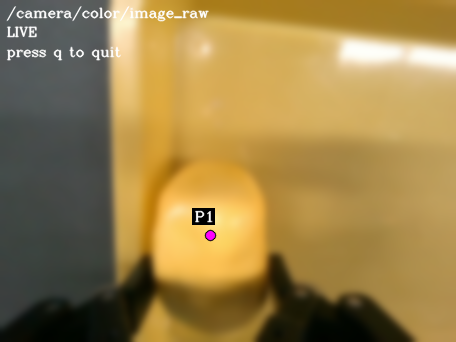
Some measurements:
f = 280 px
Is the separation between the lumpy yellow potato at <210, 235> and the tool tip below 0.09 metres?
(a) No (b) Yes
b
